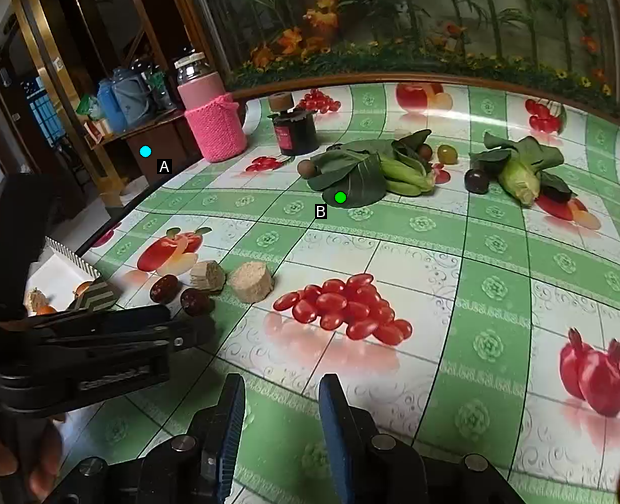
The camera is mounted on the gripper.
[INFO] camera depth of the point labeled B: 12.0 inches
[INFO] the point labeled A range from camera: 57.7 inches
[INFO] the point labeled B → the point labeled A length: 61.6 inches
